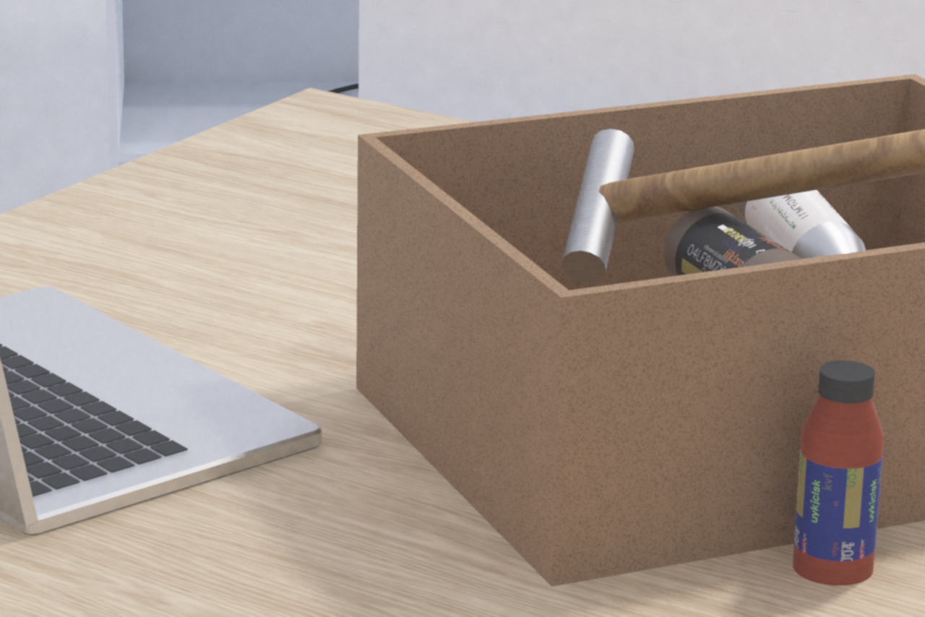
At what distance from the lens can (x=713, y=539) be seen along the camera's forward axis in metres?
1.587

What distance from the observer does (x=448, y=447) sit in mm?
1673

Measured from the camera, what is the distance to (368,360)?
1.784 meters

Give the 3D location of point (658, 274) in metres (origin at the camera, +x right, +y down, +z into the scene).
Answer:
(0.129, -0.023, 1.862)

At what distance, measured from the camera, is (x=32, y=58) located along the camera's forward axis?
401.9cm

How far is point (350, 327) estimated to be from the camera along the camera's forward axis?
6.264ft

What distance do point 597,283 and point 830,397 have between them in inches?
13.31

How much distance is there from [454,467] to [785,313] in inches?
9.22

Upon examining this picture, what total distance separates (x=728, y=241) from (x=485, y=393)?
17.6cm

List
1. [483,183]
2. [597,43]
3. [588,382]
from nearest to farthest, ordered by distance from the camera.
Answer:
[588,382]
[483,183]
[597,43]

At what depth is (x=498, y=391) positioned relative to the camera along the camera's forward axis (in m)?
1.589

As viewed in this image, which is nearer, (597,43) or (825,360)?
(825,360)

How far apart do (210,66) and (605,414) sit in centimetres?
182.9

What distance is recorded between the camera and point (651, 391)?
1536 mm

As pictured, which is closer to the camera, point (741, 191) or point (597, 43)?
point (741, 191)

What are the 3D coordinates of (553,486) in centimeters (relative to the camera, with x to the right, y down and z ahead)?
(4.9, 9.7, 153.5)

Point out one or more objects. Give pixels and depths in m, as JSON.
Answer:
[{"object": "hammer", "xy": [715, 186], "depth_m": 1.688}]

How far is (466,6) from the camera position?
2430 millimetres
